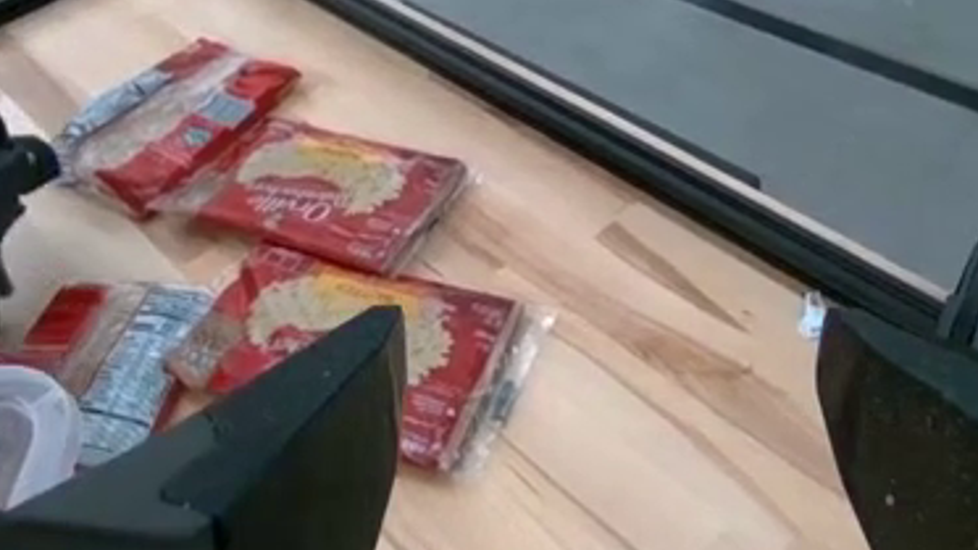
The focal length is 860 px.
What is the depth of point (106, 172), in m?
0.58
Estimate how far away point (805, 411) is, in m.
0.43
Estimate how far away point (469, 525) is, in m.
0.40
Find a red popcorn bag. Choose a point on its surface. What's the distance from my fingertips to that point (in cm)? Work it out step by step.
Where the fingertips would meet: at (623, 350), depth ≈ 10.9 cm
Red popcorn bag: at (145, 132), depth ≈ 60.9 cm
Ahead = object depth - fingertip depth = 60.9 - 10.9 = 50.0 cm
Right of the fingertips ≈ -29.1 cm
Down from the fingertips ≈ -6.9 cm
Straight-line distance = sqrt(ahead^2 + right^2 + down^2) = sqrt(50.0^2 + (-29.1)^2 + (-6.9)^2) = 58.3 cm
